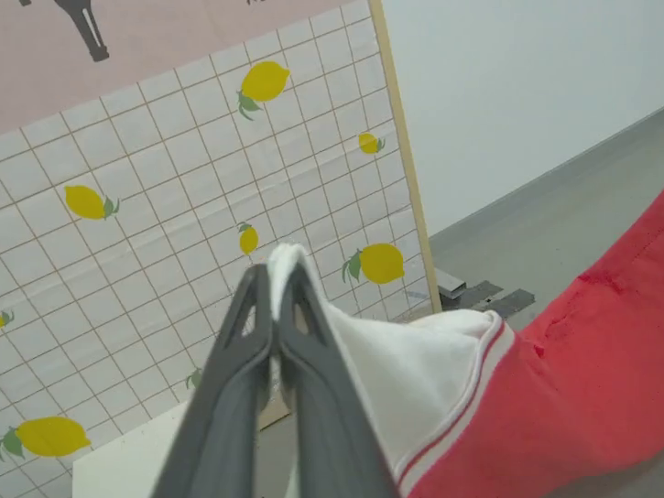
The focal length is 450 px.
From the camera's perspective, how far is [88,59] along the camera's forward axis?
18.68 inches

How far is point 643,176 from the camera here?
1.156 meters

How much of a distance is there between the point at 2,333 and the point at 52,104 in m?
0.299

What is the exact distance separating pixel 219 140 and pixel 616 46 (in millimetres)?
1049

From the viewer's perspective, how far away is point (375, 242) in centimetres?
76.7

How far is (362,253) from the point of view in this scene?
76.1cm

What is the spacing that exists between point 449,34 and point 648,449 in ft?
2.671

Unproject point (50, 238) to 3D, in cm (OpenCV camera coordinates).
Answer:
(-35.0, -1.4, 50.8)

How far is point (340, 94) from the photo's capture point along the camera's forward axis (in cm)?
65.1

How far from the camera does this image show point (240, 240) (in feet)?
2.107

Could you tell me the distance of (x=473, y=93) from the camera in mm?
964

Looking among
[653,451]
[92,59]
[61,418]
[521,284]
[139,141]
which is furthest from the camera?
[521,284]

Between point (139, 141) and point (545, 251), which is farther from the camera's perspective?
point (545, 251)

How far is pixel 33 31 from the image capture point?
1.439ft

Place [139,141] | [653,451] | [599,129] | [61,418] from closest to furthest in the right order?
[653,451] < [139,141] < [61,418] < [599,129]

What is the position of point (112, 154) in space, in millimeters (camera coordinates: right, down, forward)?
(-272, -119, 518)

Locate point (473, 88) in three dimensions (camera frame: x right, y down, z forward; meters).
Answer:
(0.286, -0.330, 0.961)

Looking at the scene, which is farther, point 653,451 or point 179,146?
point 179,146

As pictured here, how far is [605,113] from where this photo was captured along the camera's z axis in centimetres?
120.4

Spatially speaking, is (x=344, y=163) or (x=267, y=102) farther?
(x=344, y=163)

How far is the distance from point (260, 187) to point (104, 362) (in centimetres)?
33.8

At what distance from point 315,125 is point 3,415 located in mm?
598

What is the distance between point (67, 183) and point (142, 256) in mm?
135
